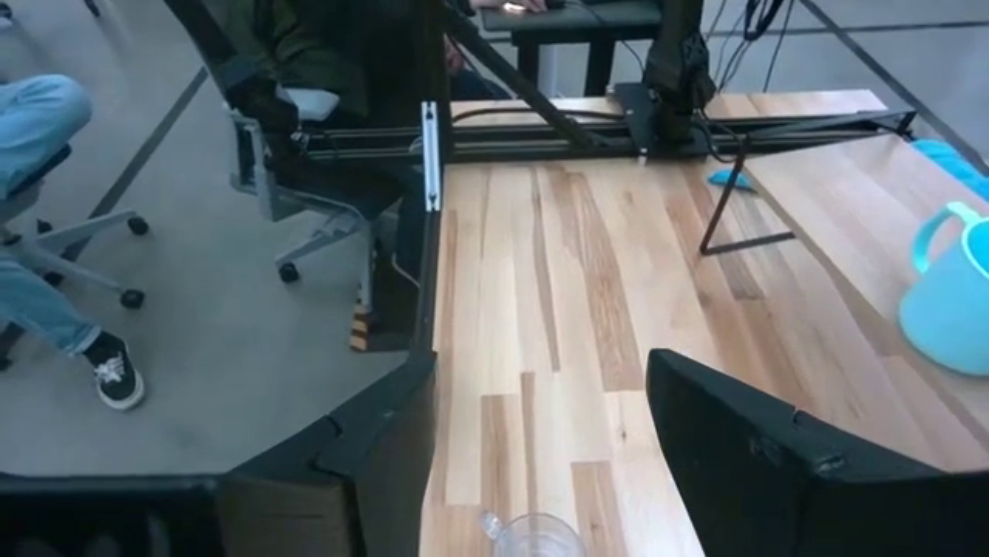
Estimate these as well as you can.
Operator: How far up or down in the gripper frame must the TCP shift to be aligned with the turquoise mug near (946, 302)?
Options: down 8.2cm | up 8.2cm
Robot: down 8.2cm
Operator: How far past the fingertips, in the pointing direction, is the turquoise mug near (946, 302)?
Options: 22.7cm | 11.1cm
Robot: 22.7cm
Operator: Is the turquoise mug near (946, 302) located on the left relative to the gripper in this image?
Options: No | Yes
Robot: No
